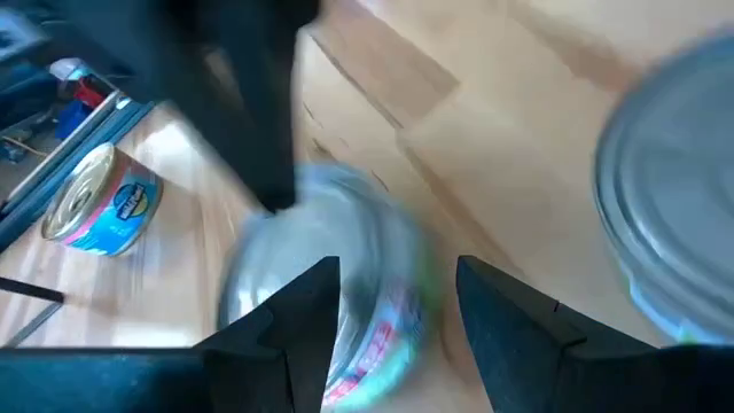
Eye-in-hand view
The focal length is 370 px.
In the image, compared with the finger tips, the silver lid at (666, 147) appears higher.
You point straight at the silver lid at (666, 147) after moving 64 mm to the right and 39 mm up.
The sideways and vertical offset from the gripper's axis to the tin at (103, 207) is 205 mm to the left and 35 mm down.
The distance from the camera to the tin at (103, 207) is 270 mm.
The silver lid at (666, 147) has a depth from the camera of 92 mm.
